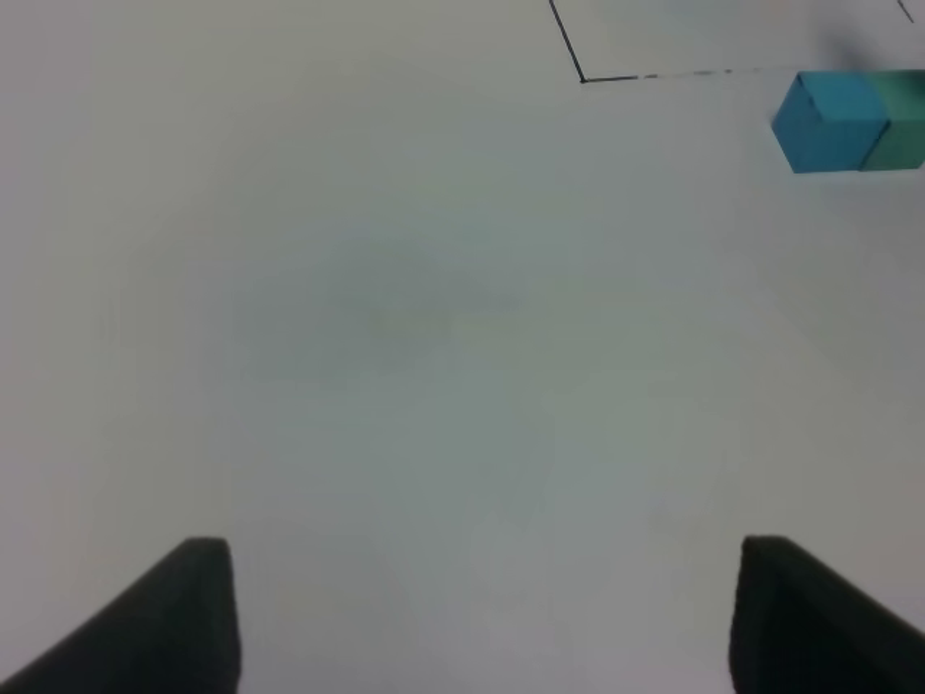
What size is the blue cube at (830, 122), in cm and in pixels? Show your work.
Actual size ≈ 6.2 cm
Opposite edges: (773, 122), (888, 122)
Size in pixels = 888 − 773 = 115 px
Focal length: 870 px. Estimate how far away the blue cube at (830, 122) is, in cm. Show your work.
Distance from the camera = focal length × actual size ÷ size in pixels = 870 × 6.2 ÷ 115 = 46.9 cm
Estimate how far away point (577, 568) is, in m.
0.334
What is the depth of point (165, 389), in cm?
36.8
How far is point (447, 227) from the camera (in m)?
0.439
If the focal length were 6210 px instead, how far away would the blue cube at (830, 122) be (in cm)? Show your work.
Distance from the camera = focal length × actual size ÷ size in pixels = 6210 × 6.2 ÷ 115 = 334.8 cm
